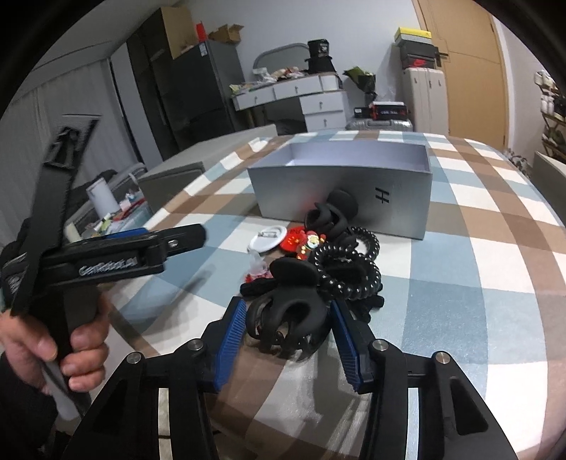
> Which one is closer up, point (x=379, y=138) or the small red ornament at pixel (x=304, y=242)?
Should be the small red ornament at pixel (x=304, y=242).
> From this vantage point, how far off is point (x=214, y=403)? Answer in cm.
Around 10.0 cm.
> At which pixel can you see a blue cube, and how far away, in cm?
No blue cube in view, so I can't say.
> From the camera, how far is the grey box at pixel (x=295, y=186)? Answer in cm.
Somewhere near 20.5 cm.
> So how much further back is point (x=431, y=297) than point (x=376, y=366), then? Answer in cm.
My estimate is 6.1 cm.
